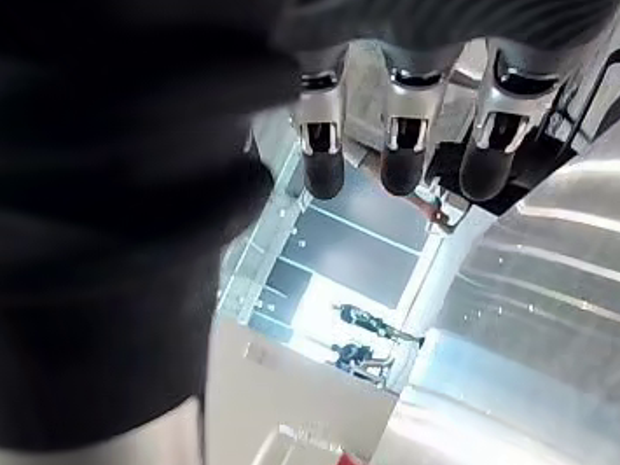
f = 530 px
Q: Which lies at the greater depth: point x=322, y=46 or point x=329, y=135?
A: point x=329, y=135
